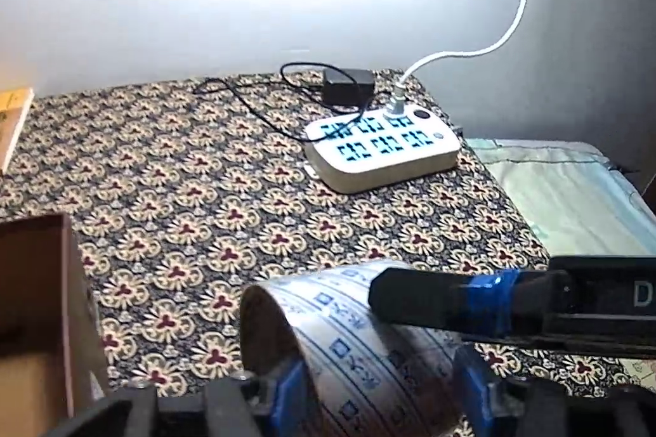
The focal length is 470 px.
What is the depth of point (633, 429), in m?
0.075
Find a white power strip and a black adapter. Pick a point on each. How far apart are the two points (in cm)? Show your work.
White power strip: at (383, 149), depth ≈ 49.7 cm
Black adapter: at (355, 92), depth ≈ 58.5 cm
Offset in the image plane ≈ 10.1 cm
Depth offset = 58.5 − 49.7 = 8.8 cm
Straight-line distance = √(offset in the image plane² + depth offset²) = √(10.1² + 8.8²) = 13.4 cm
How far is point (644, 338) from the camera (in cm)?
8.9
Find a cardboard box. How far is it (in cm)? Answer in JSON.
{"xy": [20, 295], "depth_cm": 26.3}
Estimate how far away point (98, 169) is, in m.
0.428
